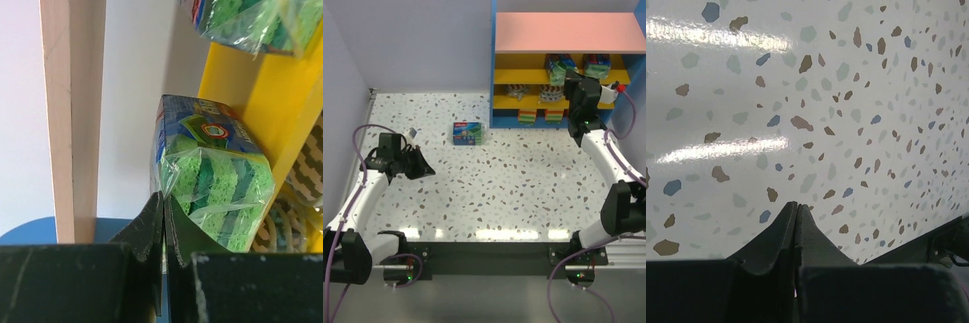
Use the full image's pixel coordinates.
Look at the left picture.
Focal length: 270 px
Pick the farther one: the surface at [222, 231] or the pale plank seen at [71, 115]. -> The surface at [222, 231]
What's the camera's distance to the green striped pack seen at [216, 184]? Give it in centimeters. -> 14.1 cm
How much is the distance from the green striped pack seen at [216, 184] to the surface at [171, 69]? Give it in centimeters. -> 28.0 cm
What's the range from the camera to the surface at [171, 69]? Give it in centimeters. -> 38.2 cm
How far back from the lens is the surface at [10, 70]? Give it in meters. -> 0.351 m
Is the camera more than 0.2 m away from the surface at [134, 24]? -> Yes
